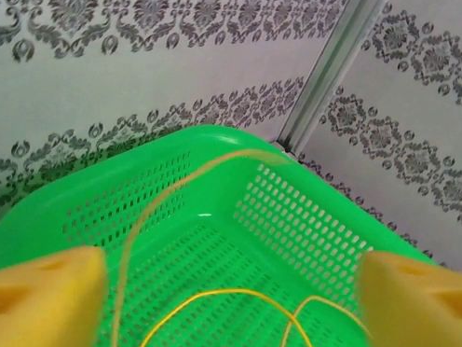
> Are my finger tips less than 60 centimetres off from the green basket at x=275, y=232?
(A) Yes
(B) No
A
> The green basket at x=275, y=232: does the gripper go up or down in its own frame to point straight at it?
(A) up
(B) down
B
